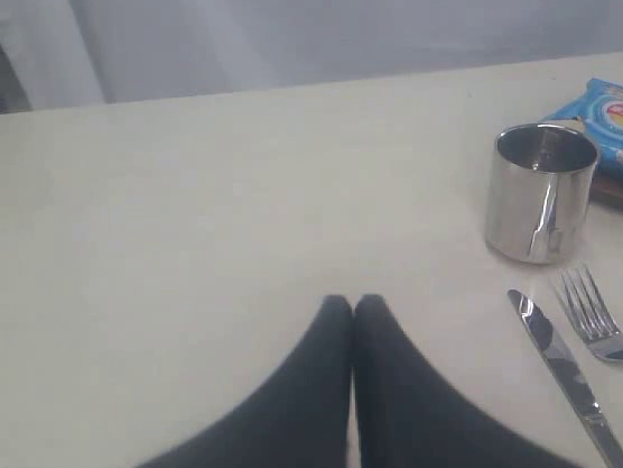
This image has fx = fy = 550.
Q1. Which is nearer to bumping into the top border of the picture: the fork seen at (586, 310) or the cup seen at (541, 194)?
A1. the cup

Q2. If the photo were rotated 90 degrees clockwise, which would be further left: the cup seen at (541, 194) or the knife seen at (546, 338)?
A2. the knife

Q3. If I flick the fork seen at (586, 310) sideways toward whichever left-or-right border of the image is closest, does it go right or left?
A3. right

